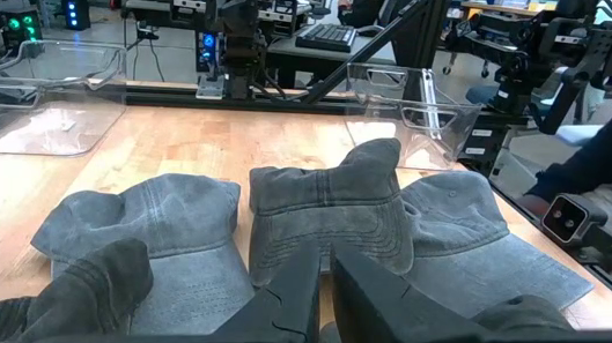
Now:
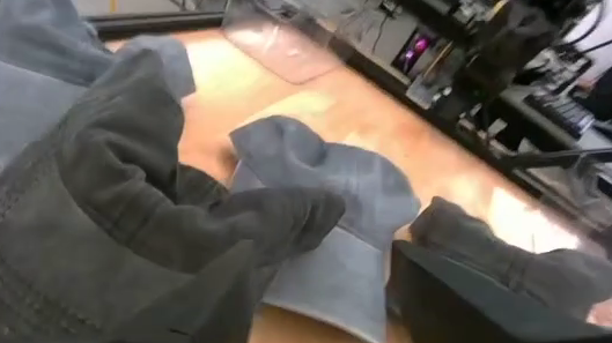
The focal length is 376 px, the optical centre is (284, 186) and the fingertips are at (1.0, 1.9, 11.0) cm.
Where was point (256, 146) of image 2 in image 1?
[58, 238]
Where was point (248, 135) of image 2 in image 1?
[46, 234]
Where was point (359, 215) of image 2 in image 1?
[175, 235]
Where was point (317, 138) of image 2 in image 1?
[106, 195]
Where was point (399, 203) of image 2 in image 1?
[209, 200]
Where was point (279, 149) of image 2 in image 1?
[78, 228]
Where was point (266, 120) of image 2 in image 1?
[58, 208]
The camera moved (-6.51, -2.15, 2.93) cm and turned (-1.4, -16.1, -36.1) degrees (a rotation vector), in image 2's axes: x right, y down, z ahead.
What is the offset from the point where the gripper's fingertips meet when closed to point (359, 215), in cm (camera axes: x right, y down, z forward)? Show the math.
Match in image 1: (175, 235)
Lens distortion: small
Corrected for the turn = (175, 235) rotated by (1.4, 16.1, 36.1) degrees = (272, 185)
Disparity in x = 272 − 359 = -87 px
Pixels from centre = 272 − 284 = -12 px
Depth = (focal length × move right − pixels from centre × move ahead) ÷ disparity = (376 × (-6.51) − (-12) × 2.93) ÷ (-87) = (-2447.76 − (-35.16)) ÷ (-87) = -2412.6 ÷ (-87) = 27.7 cm
Right of the camera = (x − centre x) × depth ÷ focal length = (359 − 284) × 27.7 ÷ 376 = 5.5 cm
Down from the camera = (y − centre y) × depth ÷ focal length = (215 − 186) × 27.7 ÷ 376 = 2.1 cm
Offset = (right, down, depth) − fingertips = (5.5, 2.1, 27.7) − (1.0, 1.9, 11.0) = (4.5, 0.2, 16.7) cm
If I closed now, would that point be between the fingertips? no
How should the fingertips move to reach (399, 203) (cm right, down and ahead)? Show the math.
Match in image 1: (209, 200)
Lens distortion: small
Corrected for the turn = (209, 200) rotated by (1.4, 16.1, 36.1) degrees = (318, 177)
Disparity in x = 318 − 399 = -81 px
Pixels from centre = 318 − 284 = 34 px
Depth = (focal length × move right − pixels from centre × move ahead) ÷ disparity = (376 × (-6.51) − 34 × 2.93) ÷ (-81) = (-2447.76 − 99.62) ÷ (-81) = -2547.38 ÷ (-81) = 31.4 cm
Right of the camera = (x − centre x) × depth ÷ focal length = (399 − 284) × 31.4 ÷ 376 = 9.6 cm
Down from the camera = (y − centre y) × depth ÷ focal length = (203 − 186) × 31.4 ÷ 376 = 1.4 cm
Offset = (right, down, depth) − fingertips = (9.6, 1.4, 31.4) − (1.0, 1.9, 11.0) = (8.6, -0.5, 20.4) cm
If I closed now, would that point be between the fingertips? no
